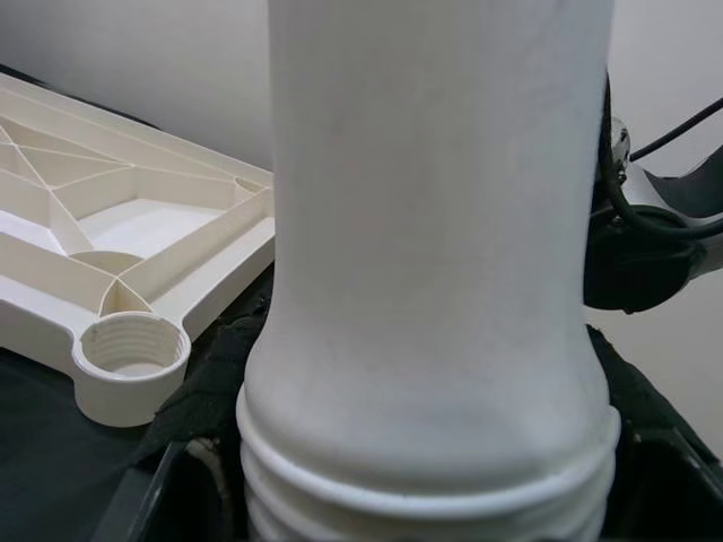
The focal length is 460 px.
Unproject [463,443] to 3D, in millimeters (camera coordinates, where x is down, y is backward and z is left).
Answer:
(22, -57, -12)

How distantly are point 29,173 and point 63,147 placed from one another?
2.89 inches

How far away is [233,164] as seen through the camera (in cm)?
54.6

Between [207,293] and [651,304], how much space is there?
10.58 inches

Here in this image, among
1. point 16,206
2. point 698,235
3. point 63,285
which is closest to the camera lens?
point 698,235

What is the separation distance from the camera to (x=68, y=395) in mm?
239

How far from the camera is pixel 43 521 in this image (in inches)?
7.30

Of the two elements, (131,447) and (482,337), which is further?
(131,447)

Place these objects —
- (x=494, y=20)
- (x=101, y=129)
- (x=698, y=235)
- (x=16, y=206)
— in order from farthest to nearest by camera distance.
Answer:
(x=101, y=129), (x=16, y=206), (x=698, y=235), (x=494, y=20)

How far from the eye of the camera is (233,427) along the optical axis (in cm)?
6.2

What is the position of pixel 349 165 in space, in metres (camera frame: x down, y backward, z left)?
(-0.013, -0.056, 0.002)

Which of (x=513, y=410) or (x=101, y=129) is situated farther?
(x=101, y=129)

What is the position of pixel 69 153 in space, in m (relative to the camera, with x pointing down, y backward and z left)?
(-0.115, -0.447, 0.290)

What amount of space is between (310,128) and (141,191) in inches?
17.91

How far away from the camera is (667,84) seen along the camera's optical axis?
51.2 cm

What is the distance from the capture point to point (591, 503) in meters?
0.061

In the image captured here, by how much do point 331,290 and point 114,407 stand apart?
0.702 ft

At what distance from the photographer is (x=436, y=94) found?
0.171ft

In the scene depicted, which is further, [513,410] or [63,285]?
[63,285]

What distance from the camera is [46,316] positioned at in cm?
24.4

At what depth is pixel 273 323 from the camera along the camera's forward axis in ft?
0.213

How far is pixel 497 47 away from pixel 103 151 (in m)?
0.543

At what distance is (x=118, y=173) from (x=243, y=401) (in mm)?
441
